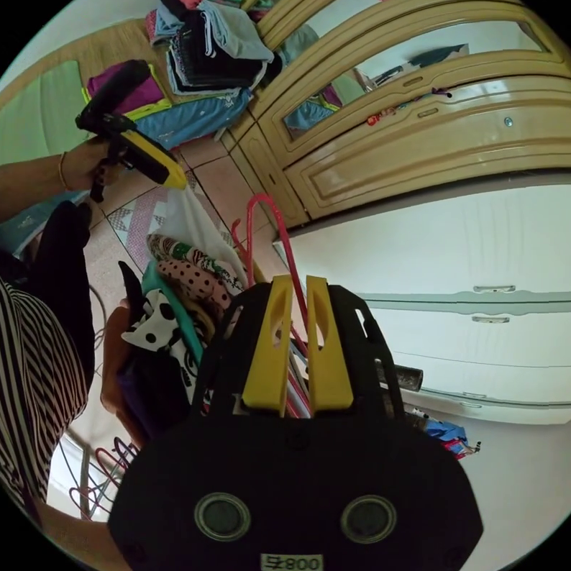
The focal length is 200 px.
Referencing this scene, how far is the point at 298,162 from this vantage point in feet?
4.326

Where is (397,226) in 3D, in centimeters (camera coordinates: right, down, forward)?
(66.4, -35.2, 106.4)

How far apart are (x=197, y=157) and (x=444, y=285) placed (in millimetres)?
2189

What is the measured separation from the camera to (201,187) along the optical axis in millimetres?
1555

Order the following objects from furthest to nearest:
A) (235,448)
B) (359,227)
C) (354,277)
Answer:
(354,277) > (359,227) > (235,448)

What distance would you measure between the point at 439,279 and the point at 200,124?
1852 millimetres

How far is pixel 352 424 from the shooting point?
1.86 inches

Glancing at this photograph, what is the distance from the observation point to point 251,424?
4.9cm

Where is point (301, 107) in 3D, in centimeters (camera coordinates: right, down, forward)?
(8.7, -116.7, 102.2)

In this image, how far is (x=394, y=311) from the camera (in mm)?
1499

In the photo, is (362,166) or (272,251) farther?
(272,251)

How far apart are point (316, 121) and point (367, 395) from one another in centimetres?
149.0

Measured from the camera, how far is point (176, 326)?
0.887ft

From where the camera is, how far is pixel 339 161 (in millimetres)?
1135

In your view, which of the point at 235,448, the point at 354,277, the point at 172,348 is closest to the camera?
the point at 235,448

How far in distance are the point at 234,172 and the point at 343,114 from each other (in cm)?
118.4

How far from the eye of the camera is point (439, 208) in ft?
2.688

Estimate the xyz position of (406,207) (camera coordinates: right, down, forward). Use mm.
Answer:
(672, -438, 955)

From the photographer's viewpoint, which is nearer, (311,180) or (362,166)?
(362,166)

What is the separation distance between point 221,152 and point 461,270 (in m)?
2.154

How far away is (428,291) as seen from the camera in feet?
3.846

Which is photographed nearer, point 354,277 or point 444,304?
point 444,304

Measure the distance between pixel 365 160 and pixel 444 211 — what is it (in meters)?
0.548
